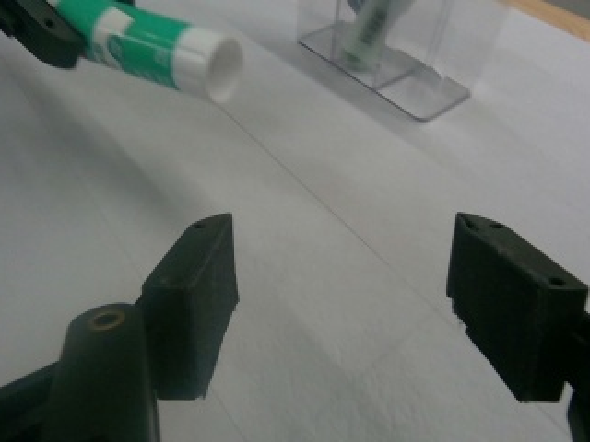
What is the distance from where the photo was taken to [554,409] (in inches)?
5.82

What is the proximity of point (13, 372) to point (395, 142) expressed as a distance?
0.698 feet

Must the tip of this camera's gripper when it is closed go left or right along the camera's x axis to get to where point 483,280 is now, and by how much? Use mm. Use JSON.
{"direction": "right", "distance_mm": 28}

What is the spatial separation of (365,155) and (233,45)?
11.1 centimetres

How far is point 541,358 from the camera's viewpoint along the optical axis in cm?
7.0

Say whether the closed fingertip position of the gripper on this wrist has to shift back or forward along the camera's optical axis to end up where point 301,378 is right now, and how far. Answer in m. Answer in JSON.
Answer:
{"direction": "forward", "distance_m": 0.040}

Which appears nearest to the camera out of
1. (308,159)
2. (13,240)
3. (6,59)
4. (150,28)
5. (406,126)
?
(150,28)

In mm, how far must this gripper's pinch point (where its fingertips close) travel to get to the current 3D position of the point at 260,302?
71

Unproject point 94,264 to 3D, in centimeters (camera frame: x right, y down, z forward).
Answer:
(-8.8, 1.9, 17.9)

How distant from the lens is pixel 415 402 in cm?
14.8

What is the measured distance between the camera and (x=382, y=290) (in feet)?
0.58

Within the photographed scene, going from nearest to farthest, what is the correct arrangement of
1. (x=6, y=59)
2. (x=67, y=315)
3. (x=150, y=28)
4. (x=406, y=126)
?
(x=150, y=28) < (x=67, y=315) < (x=406, y=126) < (x=6, y=59)

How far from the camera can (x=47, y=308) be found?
16.6 cm

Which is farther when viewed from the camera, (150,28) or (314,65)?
(314,65)

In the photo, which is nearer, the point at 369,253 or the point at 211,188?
the point at 369,253

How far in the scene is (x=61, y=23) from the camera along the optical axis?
0.482ft

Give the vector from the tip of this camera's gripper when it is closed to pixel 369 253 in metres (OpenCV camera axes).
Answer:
(0.023, 0.009, 0.076)

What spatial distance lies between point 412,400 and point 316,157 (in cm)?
13.4

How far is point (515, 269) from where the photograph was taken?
0.07 metres

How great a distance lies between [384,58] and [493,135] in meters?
0.08

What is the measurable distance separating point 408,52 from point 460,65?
0.101 feet

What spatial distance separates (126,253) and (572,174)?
0.25 meters

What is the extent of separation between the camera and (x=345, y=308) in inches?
6.72

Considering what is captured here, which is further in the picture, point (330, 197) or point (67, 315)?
point (330, 197)

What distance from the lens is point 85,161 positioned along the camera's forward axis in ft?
0.71

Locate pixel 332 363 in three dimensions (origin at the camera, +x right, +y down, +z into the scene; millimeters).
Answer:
(15, 56, 156)

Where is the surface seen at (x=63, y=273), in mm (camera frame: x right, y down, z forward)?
(-100, 23, 176)
